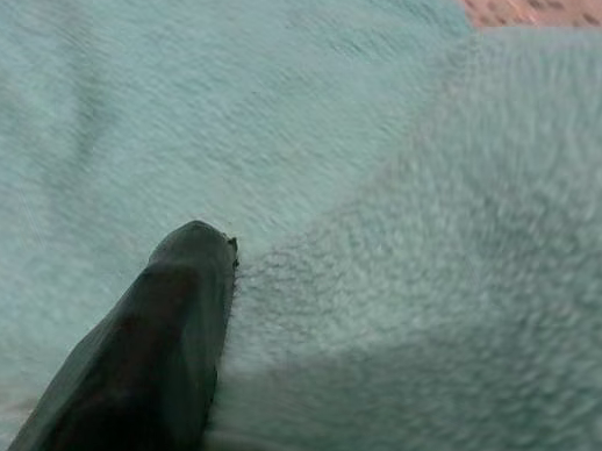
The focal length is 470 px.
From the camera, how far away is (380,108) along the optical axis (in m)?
0.106

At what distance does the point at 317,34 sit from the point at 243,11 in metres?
0.018

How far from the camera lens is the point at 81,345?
0.070 meters

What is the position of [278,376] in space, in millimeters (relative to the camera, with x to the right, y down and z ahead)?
(-4, 25, 80)

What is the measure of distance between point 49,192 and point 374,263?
62 mm

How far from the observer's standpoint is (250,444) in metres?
0.073

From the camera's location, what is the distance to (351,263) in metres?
0.088

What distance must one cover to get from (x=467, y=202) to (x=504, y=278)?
16 millimetres

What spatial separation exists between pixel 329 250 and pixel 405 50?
0.052 metres

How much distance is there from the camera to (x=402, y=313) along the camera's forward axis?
7.8 centimetres

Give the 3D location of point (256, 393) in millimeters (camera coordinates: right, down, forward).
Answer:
(-7, 28, 79)

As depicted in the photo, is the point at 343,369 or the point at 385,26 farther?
the point at 385,26

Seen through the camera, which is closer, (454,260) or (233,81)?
(454,260)

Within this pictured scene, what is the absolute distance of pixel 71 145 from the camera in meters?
0.095

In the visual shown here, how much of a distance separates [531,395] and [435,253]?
26 millimetres

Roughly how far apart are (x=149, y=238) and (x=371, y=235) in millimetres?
46

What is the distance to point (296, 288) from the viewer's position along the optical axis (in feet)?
0.292

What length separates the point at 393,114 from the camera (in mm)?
105

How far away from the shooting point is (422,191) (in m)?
0.089

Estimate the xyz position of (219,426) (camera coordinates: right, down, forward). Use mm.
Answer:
(-13, 32, 76)

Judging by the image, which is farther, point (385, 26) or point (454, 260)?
point (385, 26)
